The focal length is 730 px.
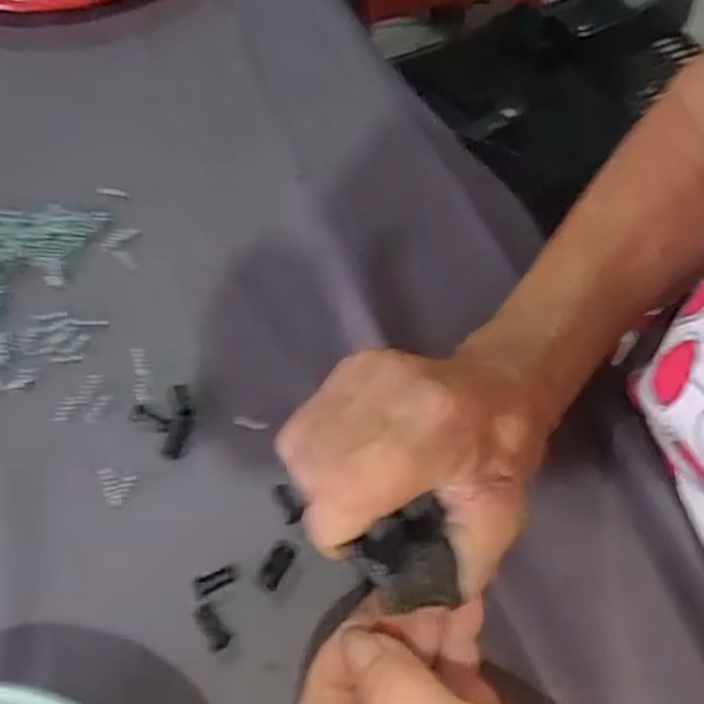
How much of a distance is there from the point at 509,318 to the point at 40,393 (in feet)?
0.71

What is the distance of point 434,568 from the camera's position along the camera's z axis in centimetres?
24.5

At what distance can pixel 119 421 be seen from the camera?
12.69 inches

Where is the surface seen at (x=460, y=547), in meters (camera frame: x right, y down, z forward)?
(0.036, 0.065, 0.248)

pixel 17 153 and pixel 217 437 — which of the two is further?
pixel 17 153

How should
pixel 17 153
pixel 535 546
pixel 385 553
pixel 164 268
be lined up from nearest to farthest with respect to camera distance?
pixel 385 553, pixel 535 546, pixel 164 268, pixel 17 153

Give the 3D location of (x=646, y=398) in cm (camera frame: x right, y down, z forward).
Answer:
(11.3, 1.7, 28.5)

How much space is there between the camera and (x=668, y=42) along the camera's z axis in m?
0.69

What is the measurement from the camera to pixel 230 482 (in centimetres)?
31.3

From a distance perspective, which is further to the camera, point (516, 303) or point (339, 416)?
point (516, 303)

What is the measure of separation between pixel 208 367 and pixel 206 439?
0.121 feet

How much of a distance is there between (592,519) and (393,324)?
0.424 feet

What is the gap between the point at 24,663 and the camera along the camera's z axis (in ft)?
0.90

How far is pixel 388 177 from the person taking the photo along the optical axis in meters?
0.42

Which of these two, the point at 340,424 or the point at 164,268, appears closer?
the point at 340,424

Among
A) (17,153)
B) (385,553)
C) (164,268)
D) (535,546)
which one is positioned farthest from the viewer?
(17,153)

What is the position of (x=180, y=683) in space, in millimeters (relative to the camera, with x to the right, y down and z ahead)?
(-64, 123, 275)

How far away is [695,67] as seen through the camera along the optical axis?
343 mm

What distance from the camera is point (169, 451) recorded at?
0.32 meters

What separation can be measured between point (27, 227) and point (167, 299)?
9.1cm

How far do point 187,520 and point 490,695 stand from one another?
0.14 meters

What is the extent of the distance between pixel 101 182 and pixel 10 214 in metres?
0.11

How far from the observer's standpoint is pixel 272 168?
48.5 cm
